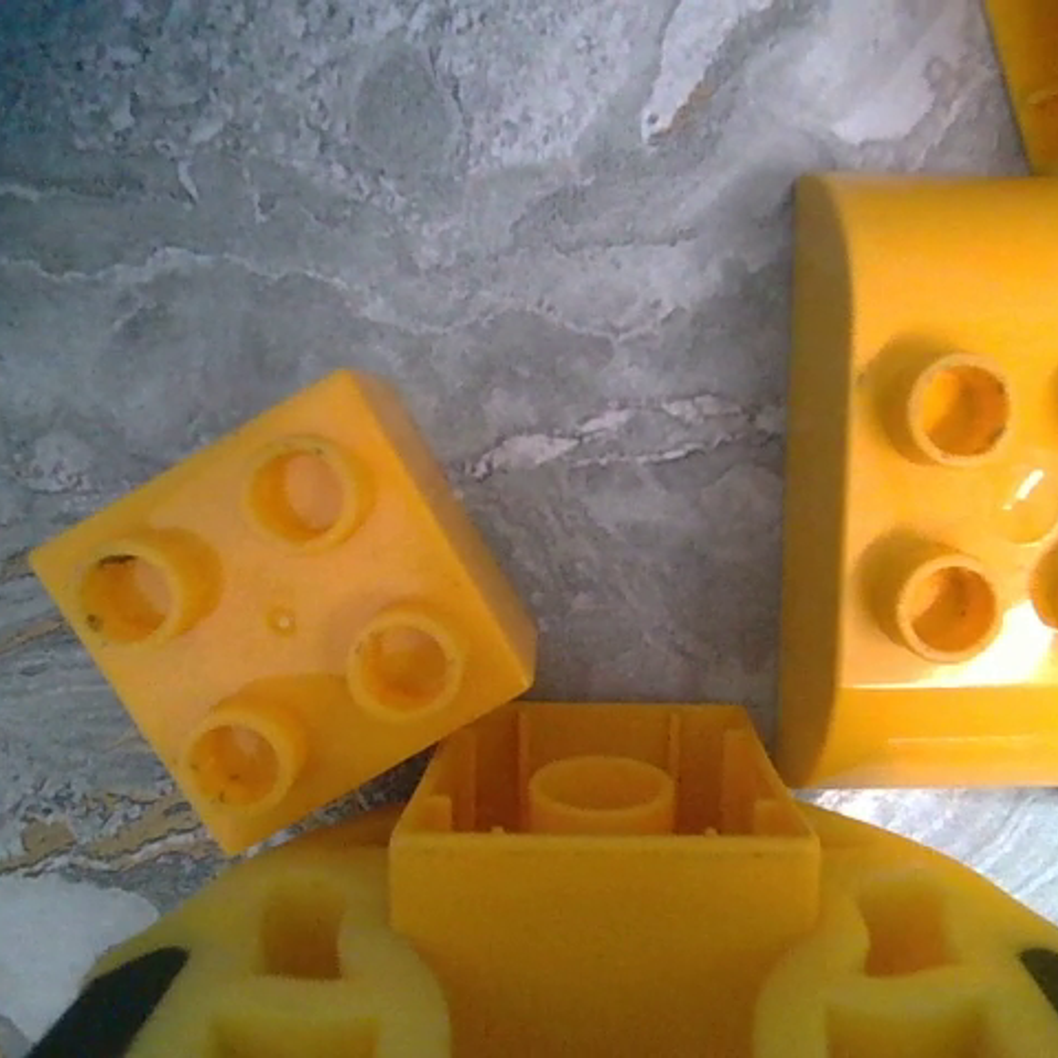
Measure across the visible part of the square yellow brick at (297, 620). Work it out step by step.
Physical size ≈ 3.1 cm
Edge pixels: (197, 452), (386, 770)
Size in pixels = √((386 − 197)² + (770 − 452)²) = 370 px
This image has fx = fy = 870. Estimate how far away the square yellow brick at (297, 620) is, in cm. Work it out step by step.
Distance = focal length × physical size ÷ size in pixels = 870 × 3.1 ÷ 370 = 7.3 cm
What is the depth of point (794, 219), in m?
0.09
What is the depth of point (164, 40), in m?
0.08
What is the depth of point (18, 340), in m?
0.09
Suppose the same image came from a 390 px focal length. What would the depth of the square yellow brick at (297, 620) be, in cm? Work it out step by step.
Distance = focal length × physical size ÷ size in pixels = 390 × 3.1 ÷ 370 = 3.3 cm
